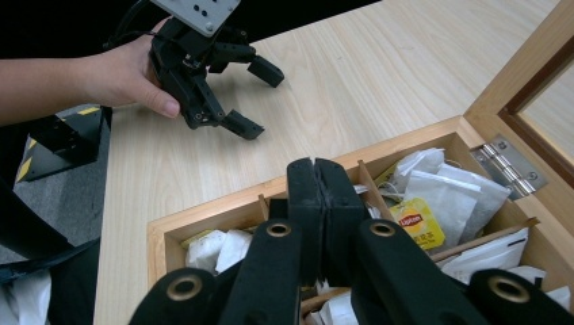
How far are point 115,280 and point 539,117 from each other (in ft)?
1.37

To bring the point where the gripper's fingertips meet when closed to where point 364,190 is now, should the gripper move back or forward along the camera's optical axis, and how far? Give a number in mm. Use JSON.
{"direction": "forward", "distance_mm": 83}

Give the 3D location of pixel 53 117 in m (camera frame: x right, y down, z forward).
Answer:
(-0.946, -0.188, 1.186)

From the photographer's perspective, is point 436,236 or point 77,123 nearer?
point 436,236

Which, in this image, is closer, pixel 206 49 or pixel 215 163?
pixel 206 49

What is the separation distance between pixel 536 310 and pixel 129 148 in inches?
14.63

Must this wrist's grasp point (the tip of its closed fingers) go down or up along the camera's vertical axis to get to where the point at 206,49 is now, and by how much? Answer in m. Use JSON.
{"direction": "up", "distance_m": 0.109}

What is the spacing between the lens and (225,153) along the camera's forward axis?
31.5 centimetres

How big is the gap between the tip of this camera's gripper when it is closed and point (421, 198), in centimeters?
10.1

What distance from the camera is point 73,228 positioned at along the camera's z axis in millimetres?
1064

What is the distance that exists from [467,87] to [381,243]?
31.1 centimetres

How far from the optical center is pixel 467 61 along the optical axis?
32.8cm

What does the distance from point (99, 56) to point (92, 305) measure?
0.26 m

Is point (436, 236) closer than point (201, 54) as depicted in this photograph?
Yes

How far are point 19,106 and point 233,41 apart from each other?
224mm

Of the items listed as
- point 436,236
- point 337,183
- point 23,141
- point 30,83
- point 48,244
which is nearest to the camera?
point 337,183

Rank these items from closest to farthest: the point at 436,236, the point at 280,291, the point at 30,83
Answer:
the point at 280,291
the point at 436,236
the point at 30,83

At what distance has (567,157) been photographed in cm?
15.7

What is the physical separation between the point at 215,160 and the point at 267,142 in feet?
0.19

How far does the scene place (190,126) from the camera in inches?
10.96

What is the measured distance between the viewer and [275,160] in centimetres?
30.0

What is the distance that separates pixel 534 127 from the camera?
170mm

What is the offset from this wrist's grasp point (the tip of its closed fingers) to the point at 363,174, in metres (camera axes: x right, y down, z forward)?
(0.042, -0.001, 0.081)

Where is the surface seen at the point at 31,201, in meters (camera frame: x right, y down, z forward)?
(-1.013, 0.151, 1.163)

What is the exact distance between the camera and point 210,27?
23.8 cm

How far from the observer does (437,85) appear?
316mm

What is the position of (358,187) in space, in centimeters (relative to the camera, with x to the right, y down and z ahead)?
(4.8, 1.6, 19.7)
